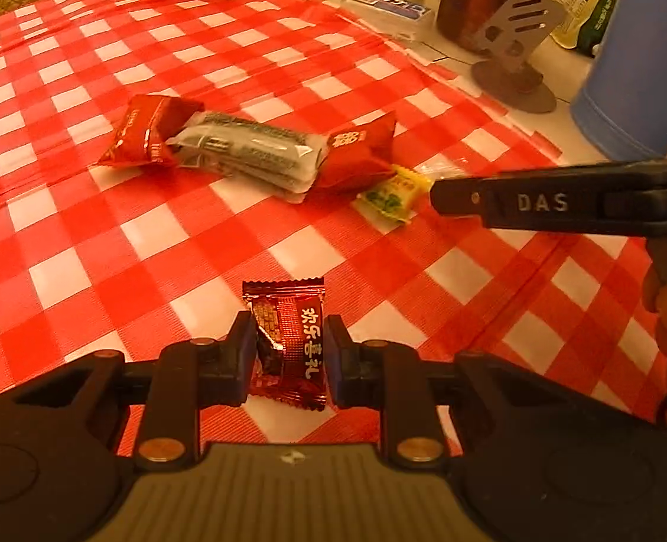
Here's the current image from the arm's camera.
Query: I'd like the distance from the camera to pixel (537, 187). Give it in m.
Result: The depth is 0.147 m.
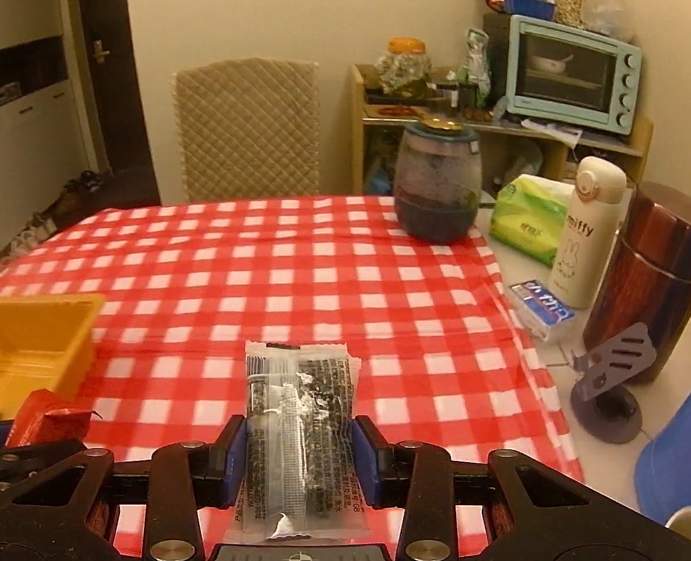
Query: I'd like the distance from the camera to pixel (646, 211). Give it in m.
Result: The depth is 0.347 m.
